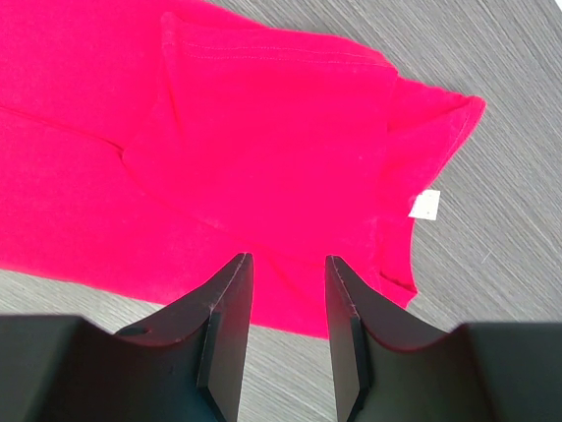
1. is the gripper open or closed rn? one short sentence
The gripper is open, with a clear gap between its two fingers.
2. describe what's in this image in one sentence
A bright pinkish-red piece of fabric with a small white tag lies rumpled on a grey, wood-grain-look surface, with two dark gripper fingers reaching in from the bottom of the frame.
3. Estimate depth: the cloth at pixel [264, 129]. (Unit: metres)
0.283 m
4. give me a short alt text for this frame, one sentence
Dark robot gripper over bright pinkish-red fabric on a grey wood-grain surface.
